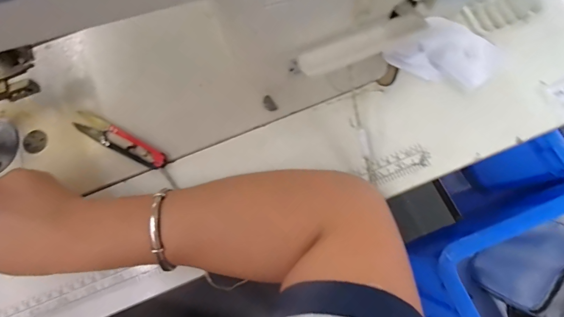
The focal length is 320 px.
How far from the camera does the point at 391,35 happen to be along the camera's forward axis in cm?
26.2

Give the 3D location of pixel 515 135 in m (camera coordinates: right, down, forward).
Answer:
(0.220, -0.022, 0.301)

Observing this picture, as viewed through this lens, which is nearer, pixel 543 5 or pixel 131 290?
pixel 131 290

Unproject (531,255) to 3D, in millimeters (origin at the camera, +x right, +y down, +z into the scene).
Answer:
(351, 136, 449)

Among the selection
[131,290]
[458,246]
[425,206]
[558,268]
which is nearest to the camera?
[131,290]

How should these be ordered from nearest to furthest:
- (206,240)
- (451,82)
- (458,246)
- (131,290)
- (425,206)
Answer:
1. (206,240)
2. (131,290)
3. (451,82)
4. (458,246)
5. (425,206)

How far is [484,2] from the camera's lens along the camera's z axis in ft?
1.122

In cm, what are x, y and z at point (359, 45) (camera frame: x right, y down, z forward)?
(6.4, -9.3, 26.2)

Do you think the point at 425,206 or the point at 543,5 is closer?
the point at 543,5

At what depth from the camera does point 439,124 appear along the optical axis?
1.011ft

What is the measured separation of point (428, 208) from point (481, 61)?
49.2 centimetres

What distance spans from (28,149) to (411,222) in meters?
0.718

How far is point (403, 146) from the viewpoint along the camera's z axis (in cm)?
30.8

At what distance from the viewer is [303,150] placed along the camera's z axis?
0.318 metres

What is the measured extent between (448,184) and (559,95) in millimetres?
329

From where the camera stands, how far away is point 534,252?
449mm

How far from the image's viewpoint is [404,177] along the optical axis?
300 mm

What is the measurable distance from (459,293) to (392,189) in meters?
0.150

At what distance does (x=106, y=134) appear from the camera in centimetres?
31.2

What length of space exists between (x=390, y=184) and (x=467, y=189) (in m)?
0.397

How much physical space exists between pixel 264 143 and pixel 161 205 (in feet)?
0.382

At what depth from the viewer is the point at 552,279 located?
1.353 feet
